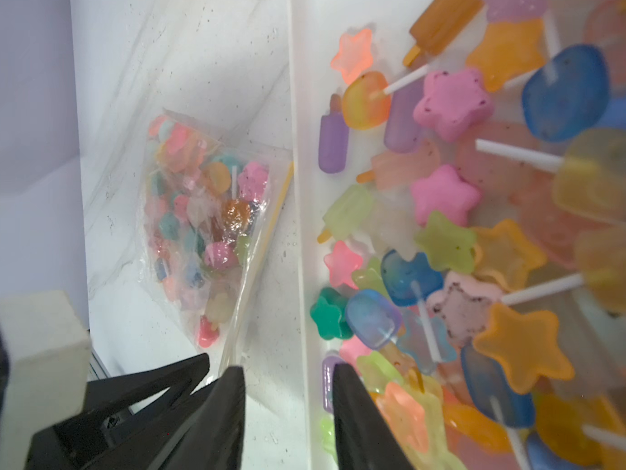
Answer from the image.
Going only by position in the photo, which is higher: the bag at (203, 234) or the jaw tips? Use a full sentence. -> In the photo, the bag at (203, 234) appears higher than the jaw tips.
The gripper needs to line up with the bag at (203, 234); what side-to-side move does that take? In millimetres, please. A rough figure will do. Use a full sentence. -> Seen from the wrist camera, the bag at (203, 234) is offset from the fingertips by 62 mm to the left.
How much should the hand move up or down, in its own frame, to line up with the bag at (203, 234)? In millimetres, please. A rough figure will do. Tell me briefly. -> Go 30 mm down.
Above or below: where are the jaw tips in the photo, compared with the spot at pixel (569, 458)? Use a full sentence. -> The jaw tips appear above the spot at pixel (569, 458) in the photo.
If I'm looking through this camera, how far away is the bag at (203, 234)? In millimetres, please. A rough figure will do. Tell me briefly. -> The bag at (203, 234) sits 227 mm from the camera.
